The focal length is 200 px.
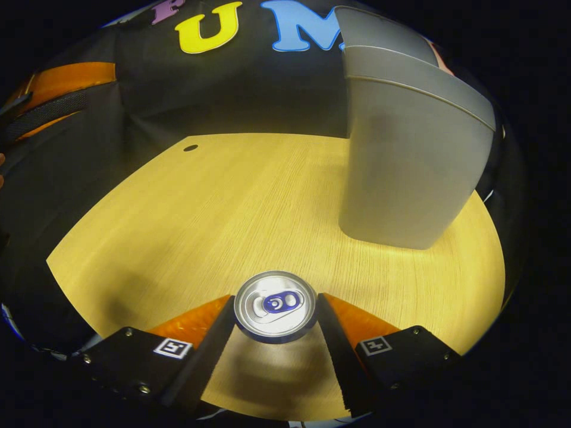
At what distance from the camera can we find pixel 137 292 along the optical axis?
0.20m

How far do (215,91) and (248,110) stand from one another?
151 millimetres

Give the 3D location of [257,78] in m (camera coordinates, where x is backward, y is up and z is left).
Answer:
(-0.428, 0.464, 0.074)

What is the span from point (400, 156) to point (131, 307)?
40.1 centimetres

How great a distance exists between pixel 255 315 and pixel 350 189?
18.6cm

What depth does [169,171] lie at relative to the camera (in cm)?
45.0

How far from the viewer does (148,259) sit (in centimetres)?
24.4

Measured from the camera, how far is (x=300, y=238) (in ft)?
0.90

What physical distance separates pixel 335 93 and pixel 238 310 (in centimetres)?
58.7

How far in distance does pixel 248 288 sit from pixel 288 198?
233 mm

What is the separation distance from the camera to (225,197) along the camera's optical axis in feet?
1.14

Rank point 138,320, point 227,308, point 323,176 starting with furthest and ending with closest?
point 323,176 → point 138,320 → point 227,308

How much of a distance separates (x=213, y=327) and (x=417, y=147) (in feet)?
0.73

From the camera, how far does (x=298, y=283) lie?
0.434 feet

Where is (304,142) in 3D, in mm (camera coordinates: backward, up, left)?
(-524, 237, -59)

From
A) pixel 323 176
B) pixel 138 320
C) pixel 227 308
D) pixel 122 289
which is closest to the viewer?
pixel 227 308

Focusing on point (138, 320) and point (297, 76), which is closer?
point (138, 320)

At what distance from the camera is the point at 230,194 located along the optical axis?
35.3 cm

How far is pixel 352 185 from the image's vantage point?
21.4 cm

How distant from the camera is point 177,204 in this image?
1.116ft

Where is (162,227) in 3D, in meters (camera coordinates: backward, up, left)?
(-0.293, -0.028, 0.223)

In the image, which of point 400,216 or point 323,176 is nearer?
point 400,216
